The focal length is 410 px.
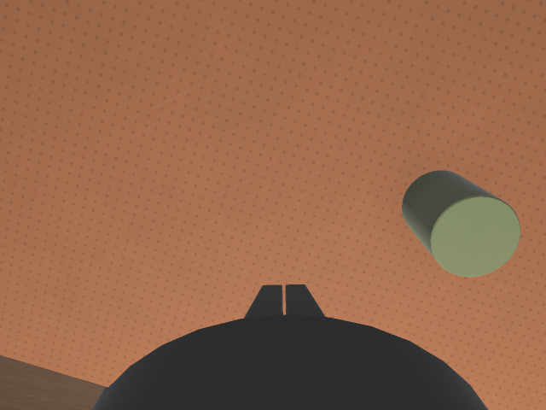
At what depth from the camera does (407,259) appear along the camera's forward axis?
354 mm

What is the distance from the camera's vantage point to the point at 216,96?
31.7 centimetres

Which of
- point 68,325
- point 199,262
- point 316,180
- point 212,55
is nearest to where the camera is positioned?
point 212,55

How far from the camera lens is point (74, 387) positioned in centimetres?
125.7

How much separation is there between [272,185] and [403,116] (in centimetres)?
11.6

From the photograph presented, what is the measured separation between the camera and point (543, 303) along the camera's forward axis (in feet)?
1.190

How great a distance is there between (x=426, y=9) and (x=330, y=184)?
144 millimetres

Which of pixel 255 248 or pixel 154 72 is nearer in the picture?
pixel 154 72

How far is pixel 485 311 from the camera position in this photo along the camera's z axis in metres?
0.367

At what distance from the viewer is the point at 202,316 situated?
1.237ft

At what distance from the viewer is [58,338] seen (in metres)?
0.389

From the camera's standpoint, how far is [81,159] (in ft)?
1.100

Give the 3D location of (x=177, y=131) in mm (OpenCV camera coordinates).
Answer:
(-75, -58, 326)

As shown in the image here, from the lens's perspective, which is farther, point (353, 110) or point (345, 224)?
point (345, 224)

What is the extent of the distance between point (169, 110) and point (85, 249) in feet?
0.475

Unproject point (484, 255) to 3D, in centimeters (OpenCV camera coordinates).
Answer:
(14.0, 3.4, 27.3)

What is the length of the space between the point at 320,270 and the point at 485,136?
0.170m
